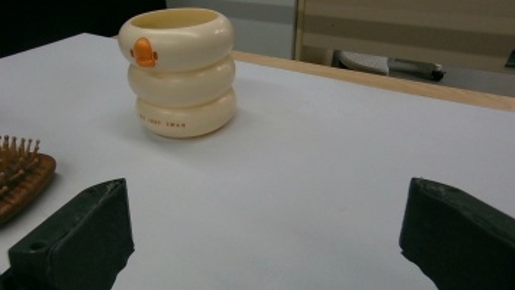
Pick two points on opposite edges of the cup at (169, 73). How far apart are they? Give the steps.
Actual size ~ 9.6 cm
Edge pixels: (128, 75), (234, 70)
Size in pixels = sqrt((234 - 128)**2 + (75 - 70)**2) = 106 px
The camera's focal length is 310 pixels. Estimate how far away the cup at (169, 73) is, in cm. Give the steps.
Distance = focal length * actual size / size in pixels = 310 * 9.6 / 106 = 28.1 cm
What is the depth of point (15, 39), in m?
1.225
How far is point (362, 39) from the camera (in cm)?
131.1
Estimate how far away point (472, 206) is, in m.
0.076
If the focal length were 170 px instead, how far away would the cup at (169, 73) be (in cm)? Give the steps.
Distance = focal length * actual size / size in pixels = 170 * 9.6 / 106 = 15.4 cm
